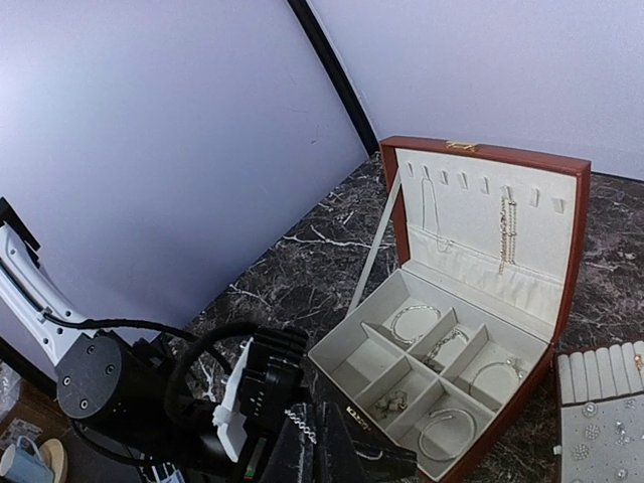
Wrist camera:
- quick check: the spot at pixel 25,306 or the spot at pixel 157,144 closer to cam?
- the spot at pixel 25,306
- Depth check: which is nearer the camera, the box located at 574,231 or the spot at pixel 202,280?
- the box located at 574,231
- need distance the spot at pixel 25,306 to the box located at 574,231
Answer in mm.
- 469 millimetres
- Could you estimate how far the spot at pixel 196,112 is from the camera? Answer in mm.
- 664 millimetres
